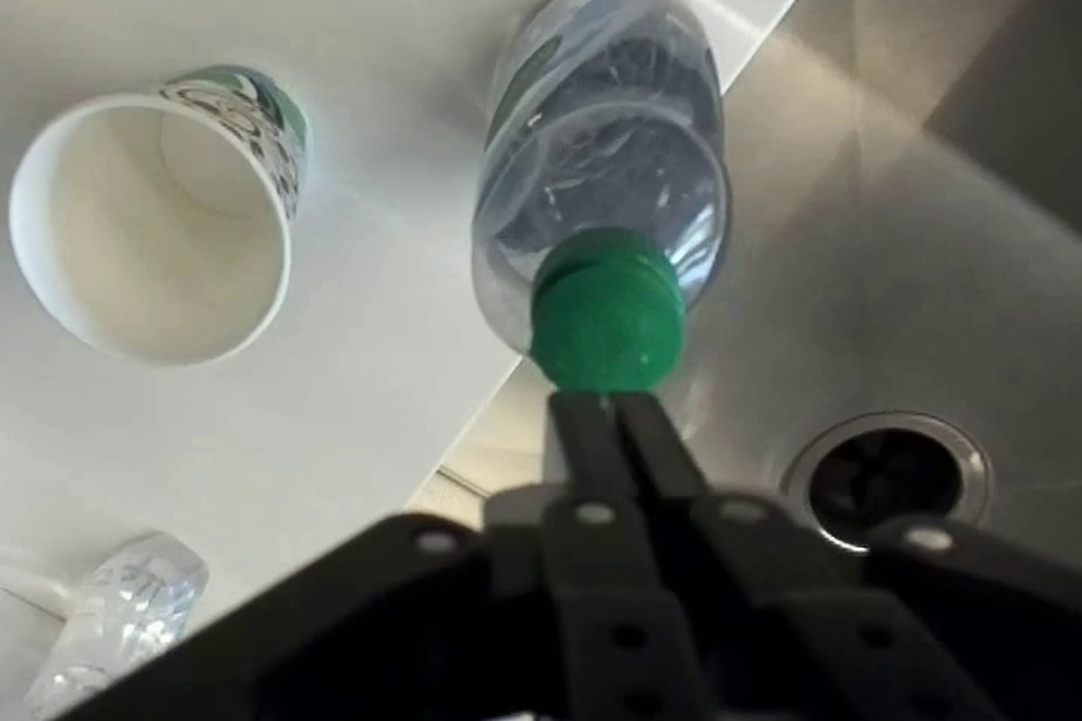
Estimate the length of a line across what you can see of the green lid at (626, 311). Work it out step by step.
Actual span ≈ 3.0 cm
Endpoints: (531, 311), (684, 311)
Apparent span = 684 − 531 = 153 px
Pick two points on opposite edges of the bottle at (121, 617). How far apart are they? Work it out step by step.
Actual span ≈ 10.0 cm
Endpoints: (33, 706), (190, 549)
Apparent span = √((190 − 33)² + (706 − 549)²) = 222 px
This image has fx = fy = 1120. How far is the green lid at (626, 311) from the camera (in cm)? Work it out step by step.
Depth = focal length × actual span ÷ apparent span = 1120 × 3.0 ÷ 153 = 22.0 cm
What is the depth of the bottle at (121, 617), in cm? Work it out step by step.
Depth = focal length × actual span ÷ apparent span = 1120 × 10.0 ÷ 222 = 50.5 cm
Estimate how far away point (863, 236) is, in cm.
60.7
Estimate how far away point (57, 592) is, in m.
0.56
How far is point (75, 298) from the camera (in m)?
0.36
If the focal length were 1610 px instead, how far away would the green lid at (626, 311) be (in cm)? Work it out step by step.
Depth = focal length × actual span ÷ apparent span = 1610 × 3.0 ÷ 153 = 31.6 cm
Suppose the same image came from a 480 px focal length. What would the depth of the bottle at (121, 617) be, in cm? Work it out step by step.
Depth = focal length × actual span ÷ apparent span = 480 × 10.0 ÷ 222 = 21.6 cm
